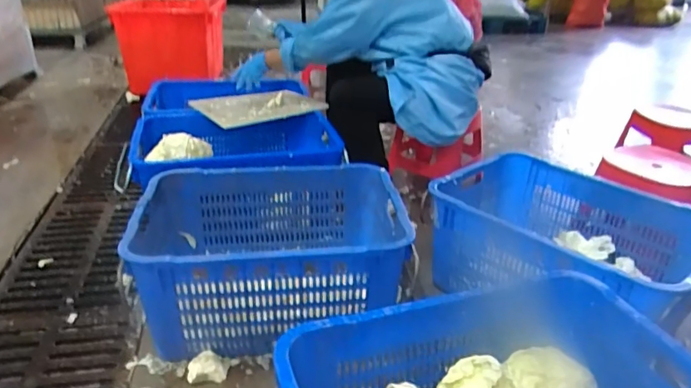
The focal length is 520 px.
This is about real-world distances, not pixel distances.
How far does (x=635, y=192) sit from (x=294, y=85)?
4.597 feet

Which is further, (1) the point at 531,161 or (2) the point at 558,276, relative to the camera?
(1) the point at 531,161

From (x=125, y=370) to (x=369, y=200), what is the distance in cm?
73.5

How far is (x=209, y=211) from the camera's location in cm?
144.2

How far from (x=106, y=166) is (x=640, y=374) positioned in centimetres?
198.1

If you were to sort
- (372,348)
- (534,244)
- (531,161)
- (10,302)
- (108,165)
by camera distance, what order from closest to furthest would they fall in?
1. (372,348)
2. (534,244)
3. (10,302)
4. (531,161)
5. (108,165)

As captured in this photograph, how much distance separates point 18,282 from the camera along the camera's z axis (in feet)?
4.732

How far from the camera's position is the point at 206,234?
1464mm

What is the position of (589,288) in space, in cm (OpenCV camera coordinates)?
(45.7, 17.7, 97.5)

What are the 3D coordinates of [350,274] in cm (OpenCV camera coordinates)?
(1.1, 16.7, 108.4)

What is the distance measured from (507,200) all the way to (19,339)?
140.6 cm

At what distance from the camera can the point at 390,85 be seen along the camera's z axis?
1689 millimetres

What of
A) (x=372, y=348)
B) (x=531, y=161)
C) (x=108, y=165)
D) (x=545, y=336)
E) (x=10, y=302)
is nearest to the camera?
(x=372, y=348)

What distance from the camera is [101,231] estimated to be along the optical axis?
1699 mm

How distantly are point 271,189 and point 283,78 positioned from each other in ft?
3.236

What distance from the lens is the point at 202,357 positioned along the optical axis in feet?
3.755

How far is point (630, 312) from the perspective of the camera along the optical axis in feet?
2.949

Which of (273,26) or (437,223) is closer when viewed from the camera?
(437,223)

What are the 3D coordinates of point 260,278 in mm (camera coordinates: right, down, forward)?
(-175, 175, 1078)

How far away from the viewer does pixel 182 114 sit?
70.18 inches

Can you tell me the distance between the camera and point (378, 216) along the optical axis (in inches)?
57.72

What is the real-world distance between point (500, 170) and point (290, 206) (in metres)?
0.666

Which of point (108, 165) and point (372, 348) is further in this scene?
point (108, 165)
